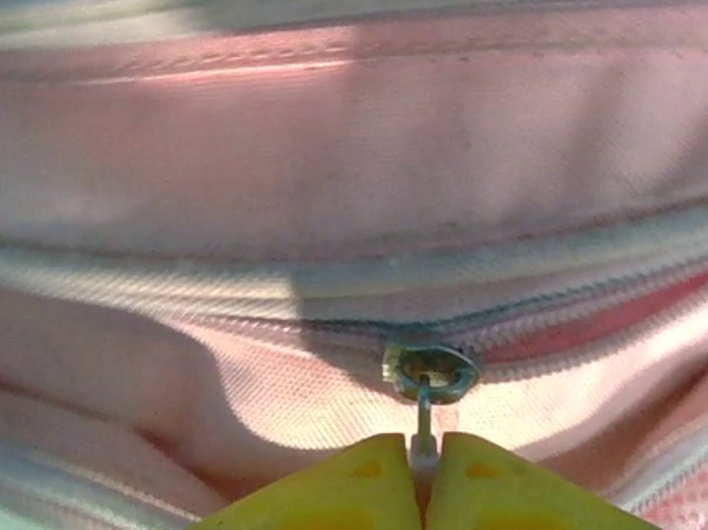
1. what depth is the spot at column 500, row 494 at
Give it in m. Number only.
0.07
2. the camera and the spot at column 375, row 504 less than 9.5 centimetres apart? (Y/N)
Y.
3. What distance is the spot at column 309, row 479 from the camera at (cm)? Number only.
8
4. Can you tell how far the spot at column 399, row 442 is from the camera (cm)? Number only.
9
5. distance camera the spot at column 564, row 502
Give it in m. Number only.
0.07
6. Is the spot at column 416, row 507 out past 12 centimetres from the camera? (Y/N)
N.
